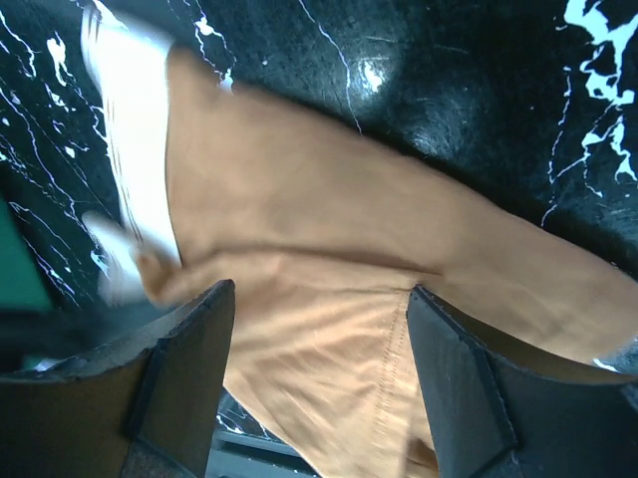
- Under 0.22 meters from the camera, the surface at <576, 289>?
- Yep.
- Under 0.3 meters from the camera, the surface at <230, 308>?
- Yep.
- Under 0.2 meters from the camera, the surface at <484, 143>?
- Yep.
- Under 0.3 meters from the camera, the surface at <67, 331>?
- Yep.
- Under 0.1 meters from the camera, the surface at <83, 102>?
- Nope.
